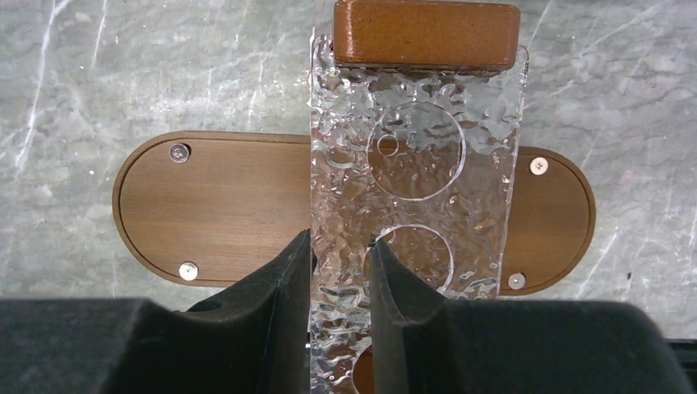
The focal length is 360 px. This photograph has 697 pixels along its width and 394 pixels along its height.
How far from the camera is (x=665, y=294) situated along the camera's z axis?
0.909 ft

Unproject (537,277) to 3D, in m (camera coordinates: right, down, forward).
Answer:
(0.125, 0.056, 0.241)

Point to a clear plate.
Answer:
[419, 148]

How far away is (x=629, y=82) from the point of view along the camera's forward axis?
0.795 ft

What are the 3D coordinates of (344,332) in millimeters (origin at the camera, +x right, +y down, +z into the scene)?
(-4, 54, 140)

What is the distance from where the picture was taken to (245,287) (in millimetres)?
88

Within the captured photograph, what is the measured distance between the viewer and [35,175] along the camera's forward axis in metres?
0.241

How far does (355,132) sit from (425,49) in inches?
1.37

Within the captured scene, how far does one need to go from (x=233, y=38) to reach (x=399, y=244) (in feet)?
0.586

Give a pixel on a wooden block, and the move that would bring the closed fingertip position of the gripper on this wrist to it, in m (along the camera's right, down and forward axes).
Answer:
[426,34], offset (0.027, -0.068, -0.041)

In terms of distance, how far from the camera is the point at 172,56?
0.751 ft

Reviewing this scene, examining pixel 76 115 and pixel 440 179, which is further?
pixel 76 115

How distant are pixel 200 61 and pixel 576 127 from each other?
0.259 meters

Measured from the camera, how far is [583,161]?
25.3 cm

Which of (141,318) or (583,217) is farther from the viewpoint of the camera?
(583,217)

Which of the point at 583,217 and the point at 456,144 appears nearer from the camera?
the point at 456,144

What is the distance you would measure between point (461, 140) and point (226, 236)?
0.164m

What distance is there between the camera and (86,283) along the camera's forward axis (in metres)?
0.259

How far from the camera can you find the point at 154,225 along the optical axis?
224mm
